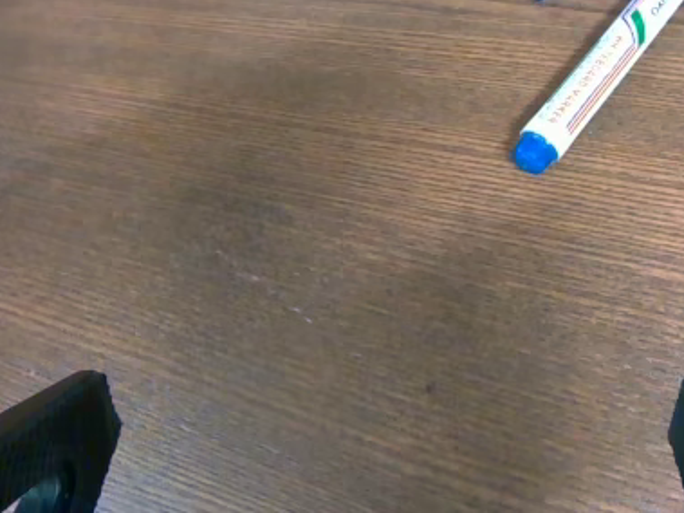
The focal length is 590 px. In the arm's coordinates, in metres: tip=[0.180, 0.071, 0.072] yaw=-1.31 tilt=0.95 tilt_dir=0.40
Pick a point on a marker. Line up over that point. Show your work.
Marker: pixel (551, 132)
Where the gripper would land: (451, 451)
Gap right in the picture ≈ 0.038 m
Gap up in the picture ≈ 0.096 m
Picture right, in the arm's axes = (cos(yaw), sin(yaw)) = (cos(-1.31), sin(-1.31)) = (0.258, -0.966)
Picture up, in the arm's axes = (-sin(yaw), cos(yaw)) = (0.966, 0.258)
Move = gap right × picture right + gap up × picture up = 0.038 × (0.258, -0.966) + 0.096 × (0.966, 0.258) = (0.103, -0.012) m
New position = tip + move = (0.180, 0.071) + (0.103, -0.012) = (0.283, 0.059) m
Length of the move = √(0.103² + (-0.012)²) = 0.104 m
Already lined up (within 0.02 m)? 0.104 ≥ 0.02, so no
